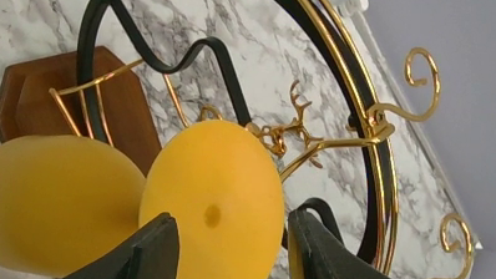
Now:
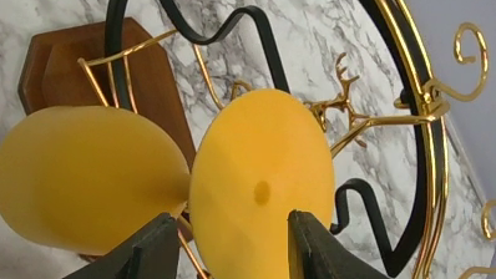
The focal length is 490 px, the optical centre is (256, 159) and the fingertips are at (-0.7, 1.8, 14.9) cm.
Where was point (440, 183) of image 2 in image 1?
[390, 201]
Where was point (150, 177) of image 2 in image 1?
[113, 202]
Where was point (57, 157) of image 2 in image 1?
[25, 186]
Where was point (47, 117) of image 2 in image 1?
[19, 146]
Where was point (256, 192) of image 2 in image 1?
[206, 215]
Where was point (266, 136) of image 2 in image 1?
[214, 163]
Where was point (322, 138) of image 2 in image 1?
[270, 163]
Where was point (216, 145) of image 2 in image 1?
[168, 171]
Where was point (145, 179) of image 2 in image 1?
[109, 204]
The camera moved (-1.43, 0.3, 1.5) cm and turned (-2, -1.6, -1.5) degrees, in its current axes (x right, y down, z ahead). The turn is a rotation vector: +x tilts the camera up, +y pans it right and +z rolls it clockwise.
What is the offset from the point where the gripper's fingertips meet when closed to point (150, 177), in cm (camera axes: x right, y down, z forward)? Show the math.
Same point in image 1: (113, 202)
Lens distortion: small
With the camera's turn undone = (113, 202) rotated by (2, 1.6, 1.5) degrees = (127, 181)
Shift in x = 127 - 150 = -23 px
Pixels from centre = 127 - 256 = -129 px
Depth = (focal length * move right - pixels from centre * move ahead) / shift = (490 * (-1.43) - (-129) * 1.5) / (-23) = (-700.7 - (-193.5)) / (-23) = -507.2 / (-23) = 22.1 cm
Right of the camera = (x - centre x) * depth / focal length = (150 - 256) * 22.1 / 490 = -4.8 cm
Down from the camera = (y - centre y) * depth / focal length = (177 - 159) * 22.1 / 490 = 0.8 cm
From the fingertips = (right, down, depth) - fingertips = (-4.8, 0.8, 22.1) - (-0.7, 1.8, 14.9) = (-4.1, -1.0, 7.2) cm
If I closed now, would that point be between the fingertips? no
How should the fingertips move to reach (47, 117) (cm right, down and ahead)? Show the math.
Same point in image 1: (19, 146)
Lens distortion: too large to triangulate
Depth by eye ~ 25.0 cm
Right of the camera = (x - centre x) * depth / focal length = (47 - 256) * 25.0 / 490 = -10.7 cm
Down from the camera = (y - centre y) * depth / focal length = (117 - 159) * 25.0 / 490 = -2.1 cm
From the fingertips = (right, down, depth) - fingertips = (-10.7, -2.1, 25.0) - (-0.7, 1.8, 14.9) = (-10.0, -3.9, 10.1) cm
If I closed now, would that point be between the fingertips? no
